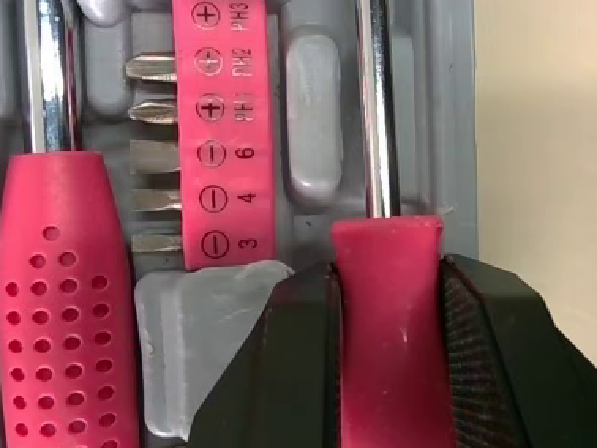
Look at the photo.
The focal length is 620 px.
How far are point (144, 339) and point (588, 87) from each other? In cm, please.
about 10.8 cm

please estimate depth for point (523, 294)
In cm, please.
about 7.7 cm

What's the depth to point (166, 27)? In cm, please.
about 11.1 cm

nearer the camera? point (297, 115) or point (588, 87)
point (297, 115)

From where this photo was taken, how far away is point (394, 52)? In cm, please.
about 11.2 cm

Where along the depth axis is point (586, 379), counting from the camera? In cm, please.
about 6.4 cm

